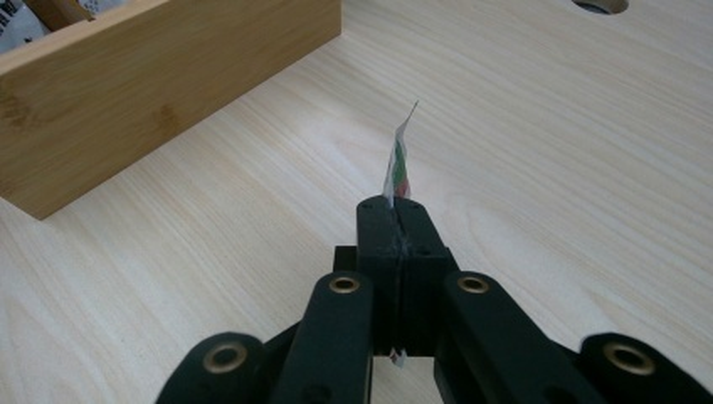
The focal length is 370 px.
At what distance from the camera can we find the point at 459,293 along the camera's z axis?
2.71 inches

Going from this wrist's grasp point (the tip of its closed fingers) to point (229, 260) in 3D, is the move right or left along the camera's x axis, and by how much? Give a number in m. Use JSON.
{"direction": "left", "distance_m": 0.073}

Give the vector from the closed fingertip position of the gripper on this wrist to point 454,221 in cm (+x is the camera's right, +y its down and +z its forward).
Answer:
(4.5, 0.4, 8.6)

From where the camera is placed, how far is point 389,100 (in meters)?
0.246

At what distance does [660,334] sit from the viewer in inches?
6.62

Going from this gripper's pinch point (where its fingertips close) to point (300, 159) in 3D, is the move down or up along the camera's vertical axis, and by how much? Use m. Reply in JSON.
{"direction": "up", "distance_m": 0.032}

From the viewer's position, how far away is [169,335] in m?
0.164

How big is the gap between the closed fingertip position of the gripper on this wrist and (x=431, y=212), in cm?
9.4

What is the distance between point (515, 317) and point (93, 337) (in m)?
0.182

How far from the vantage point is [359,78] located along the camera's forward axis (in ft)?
0.844

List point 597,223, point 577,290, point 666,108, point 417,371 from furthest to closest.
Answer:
point 666,108
point 597,223
point 577,290
point 417,371

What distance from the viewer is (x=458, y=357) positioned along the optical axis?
68 millimetres

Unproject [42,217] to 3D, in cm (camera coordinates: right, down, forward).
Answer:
(-16.7, 0.9, 19.3)

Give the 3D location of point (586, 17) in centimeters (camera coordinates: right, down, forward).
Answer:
(19.2, -15.3, 30.2)

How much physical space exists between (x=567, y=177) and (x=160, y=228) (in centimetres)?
23.1

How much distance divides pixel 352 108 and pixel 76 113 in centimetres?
14.9

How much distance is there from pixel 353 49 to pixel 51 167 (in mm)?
202

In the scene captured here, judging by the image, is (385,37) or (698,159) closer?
(698,159)

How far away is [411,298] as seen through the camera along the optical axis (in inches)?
3.10

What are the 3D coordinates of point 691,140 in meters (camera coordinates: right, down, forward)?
(0.215, -0.039, 0.232)

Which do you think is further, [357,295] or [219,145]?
[219,145]

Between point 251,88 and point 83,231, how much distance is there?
0.131 metres

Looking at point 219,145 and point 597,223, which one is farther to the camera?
point 219,145

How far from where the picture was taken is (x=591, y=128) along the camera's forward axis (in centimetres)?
23.6

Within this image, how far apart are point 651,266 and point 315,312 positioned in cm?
20.1

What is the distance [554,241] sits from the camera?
192 millimetres

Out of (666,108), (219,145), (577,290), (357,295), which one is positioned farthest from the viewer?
(666,108)
